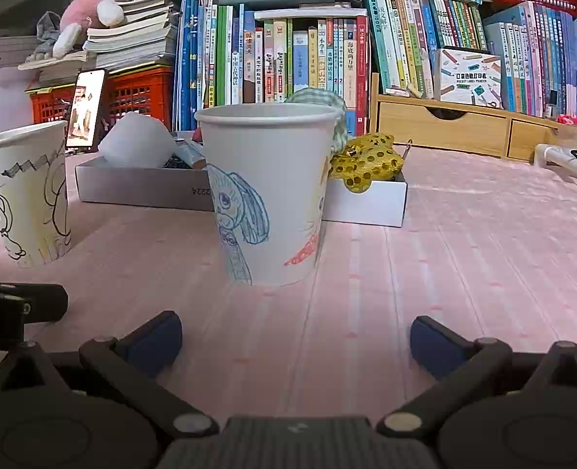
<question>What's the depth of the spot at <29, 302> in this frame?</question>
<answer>Looks like 12.7 cm.</answer>
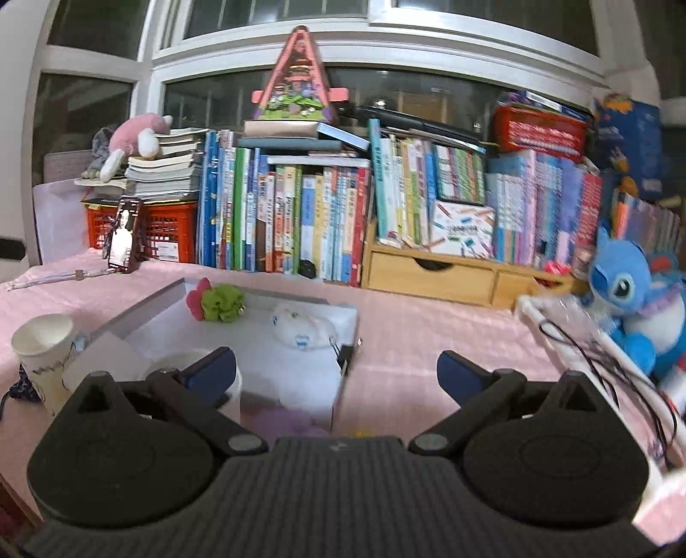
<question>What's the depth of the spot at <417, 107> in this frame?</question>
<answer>Looks like 73.4 cm.</answer>
